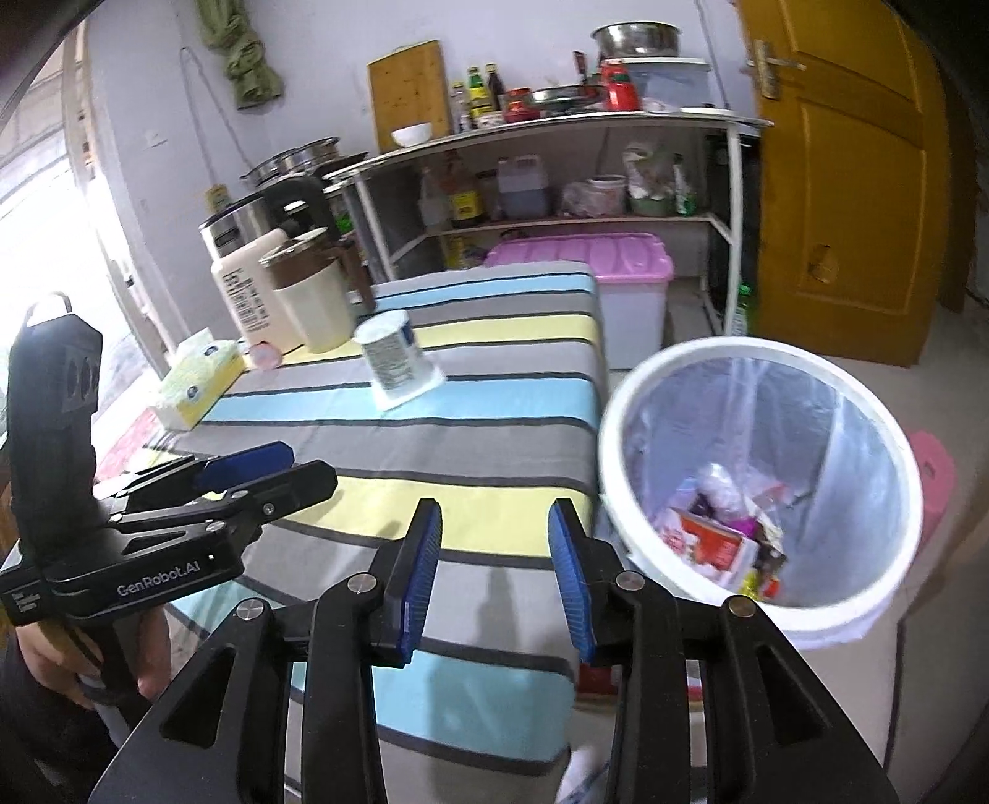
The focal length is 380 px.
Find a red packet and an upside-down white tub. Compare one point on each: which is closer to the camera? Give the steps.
Red packet: at (711, 538), depth ≈ 21.8 cm
Upside-down white tub: at (393, 355), depth ≈ 29.1 cm
Compare the depths: 21.8 < 29.1
Closer: red packet
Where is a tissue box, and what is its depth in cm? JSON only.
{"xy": [198, 383], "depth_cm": 37.8}
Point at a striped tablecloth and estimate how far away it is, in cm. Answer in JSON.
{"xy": [495, 445], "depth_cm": 25.2}
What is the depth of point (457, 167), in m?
1.077
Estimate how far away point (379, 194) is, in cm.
100.4
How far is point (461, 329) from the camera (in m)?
0.382
